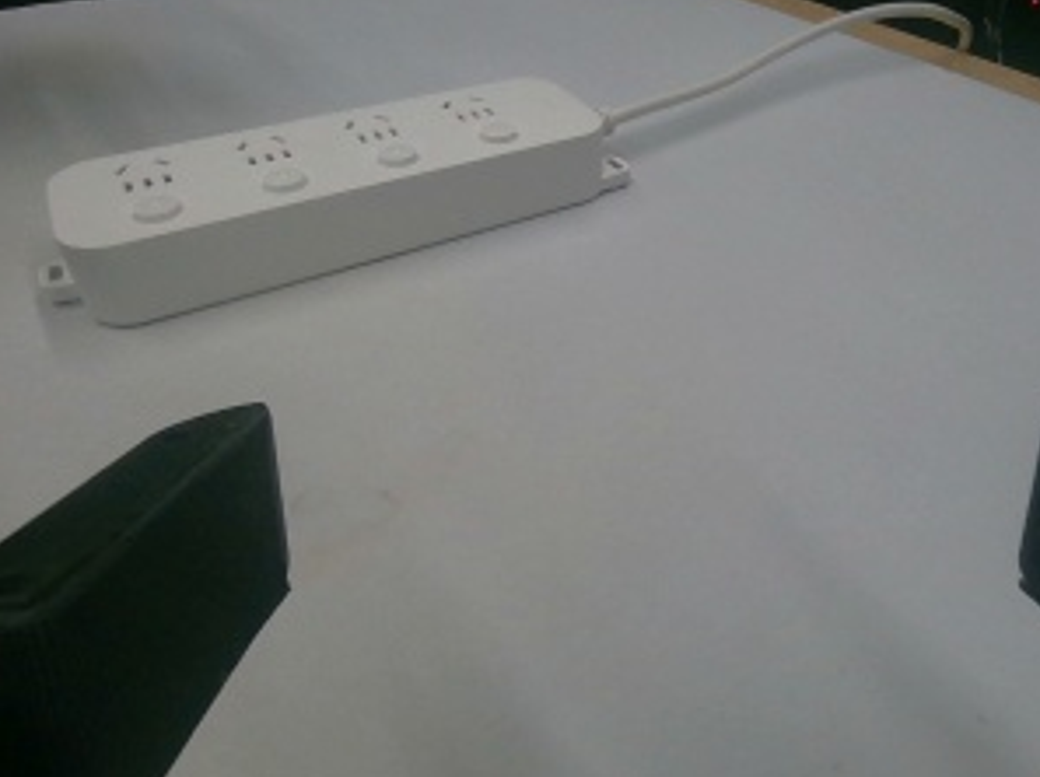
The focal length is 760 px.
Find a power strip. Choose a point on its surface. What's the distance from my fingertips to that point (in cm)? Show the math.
Where the fingertips would meet: at (629, 421), depth ≈ 11.2 cm
Power strip: at (211, 218), depth ≈ 24.7 cm
Forward = object depth - fingertip depth = 24.7 - 11.2 = 13.5 cm
Right of the fingertips ≈ -12.5 cm
Down from the fingertips ≈ -5.8 cm
Straight-line distance = √(forward² + right² + down²) = √(13.5² + (-12.5)² + (-5.8)²) = 19.3 cm
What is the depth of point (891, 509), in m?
0.20
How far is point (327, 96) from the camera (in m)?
0.40
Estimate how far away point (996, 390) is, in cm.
24.2
